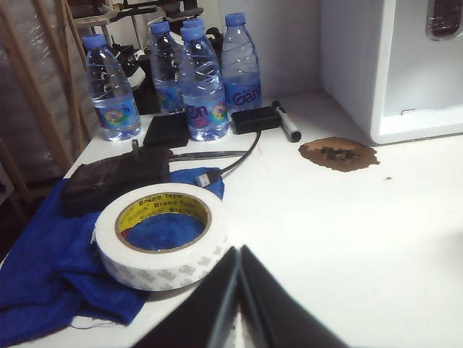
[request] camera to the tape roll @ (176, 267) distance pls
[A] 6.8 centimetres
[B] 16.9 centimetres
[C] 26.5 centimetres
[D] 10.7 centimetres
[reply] C
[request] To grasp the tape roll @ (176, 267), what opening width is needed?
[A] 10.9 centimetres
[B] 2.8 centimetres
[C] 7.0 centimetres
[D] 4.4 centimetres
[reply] A
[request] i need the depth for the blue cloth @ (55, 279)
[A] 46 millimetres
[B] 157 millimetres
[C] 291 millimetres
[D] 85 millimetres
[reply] C
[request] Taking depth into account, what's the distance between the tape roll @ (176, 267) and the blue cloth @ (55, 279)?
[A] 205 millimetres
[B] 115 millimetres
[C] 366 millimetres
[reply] B
